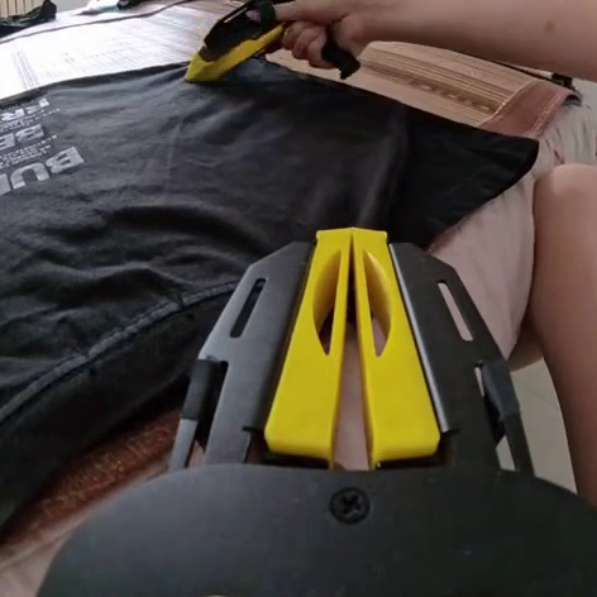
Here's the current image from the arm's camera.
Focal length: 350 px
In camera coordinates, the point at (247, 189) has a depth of 26.5 centimeters.
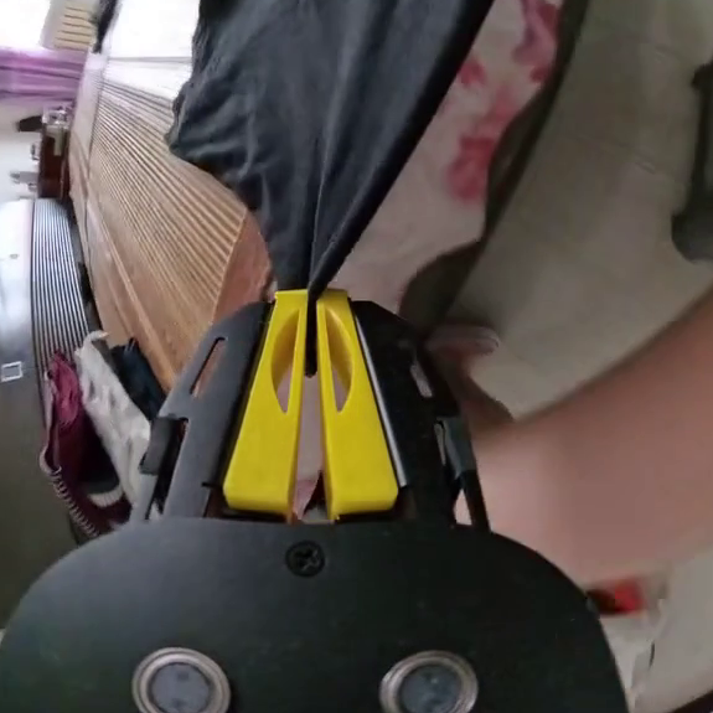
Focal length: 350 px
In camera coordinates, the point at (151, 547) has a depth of 4.9 centimeters.
